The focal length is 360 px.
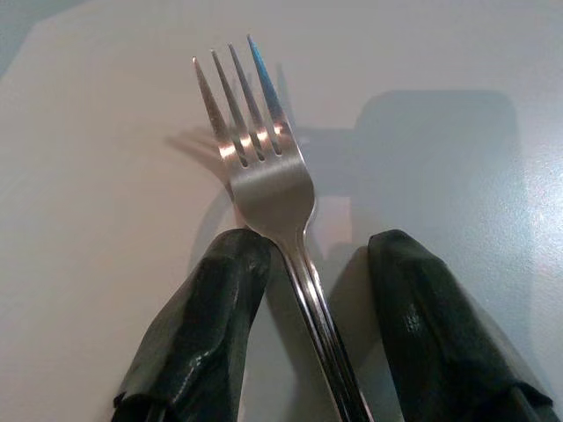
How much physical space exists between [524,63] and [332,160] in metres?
0.073

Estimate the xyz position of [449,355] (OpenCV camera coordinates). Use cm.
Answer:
(2.8, 2.4, 6.0)

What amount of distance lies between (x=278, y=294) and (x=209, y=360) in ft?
0.143

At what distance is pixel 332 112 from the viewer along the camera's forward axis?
0.122 m

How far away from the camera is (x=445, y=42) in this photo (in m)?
0.128

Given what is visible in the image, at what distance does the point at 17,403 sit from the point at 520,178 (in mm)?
157

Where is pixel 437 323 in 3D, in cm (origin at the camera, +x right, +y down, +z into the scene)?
(2.7, 2.0, 6.3)

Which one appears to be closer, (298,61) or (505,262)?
(505,262)

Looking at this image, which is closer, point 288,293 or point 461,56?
point 288,293

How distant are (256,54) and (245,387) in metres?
0.103

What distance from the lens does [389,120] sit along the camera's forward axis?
0.119 meters

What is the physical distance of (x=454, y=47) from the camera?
4.96 inches

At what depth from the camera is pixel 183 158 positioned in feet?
0.404

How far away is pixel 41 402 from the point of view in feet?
0.321

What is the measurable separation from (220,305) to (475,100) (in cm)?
10.5

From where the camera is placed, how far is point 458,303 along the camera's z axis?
65mm

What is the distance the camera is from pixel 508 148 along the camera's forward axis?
11.0 cm

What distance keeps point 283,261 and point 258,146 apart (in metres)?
0.038

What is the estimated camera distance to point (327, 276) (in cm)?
10.0

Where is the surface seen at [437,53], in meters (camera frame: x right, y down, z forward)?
(0.054, -0.056, 0.126)
